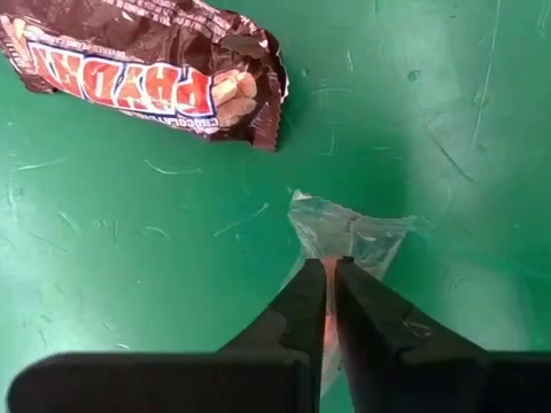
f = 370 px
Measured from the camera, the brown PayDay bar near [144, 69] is 10 centimeters away.
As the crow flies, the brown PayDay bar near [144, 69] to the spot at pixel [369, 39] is 6 centimeters.
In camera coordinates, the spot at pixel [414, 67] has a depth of 10 centimeters.
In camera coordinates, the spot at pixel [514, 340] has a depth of 11 centimeters.
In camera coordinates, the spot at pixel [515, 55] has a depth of 10 centimeters.
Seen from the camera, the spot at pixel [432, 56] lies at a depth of 10 centimeters.
